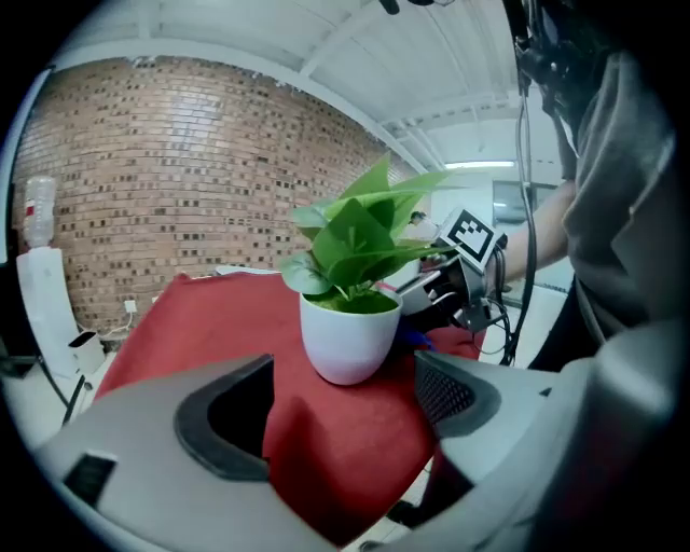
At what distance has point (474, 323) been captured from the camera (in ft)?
0.668

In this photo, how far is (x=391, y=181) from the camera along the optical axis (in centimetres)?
295.3

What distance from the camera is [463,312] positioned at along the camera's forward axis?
21.1 centimetres
